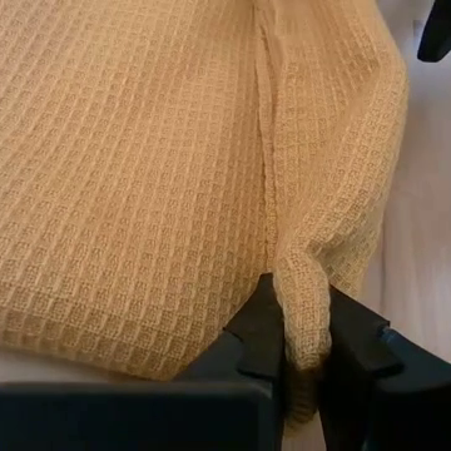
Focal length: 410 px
Q1. Figure out the distance from the fingertips to the waffle cloth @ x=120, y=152. I need it in cm.
A1. 6.3

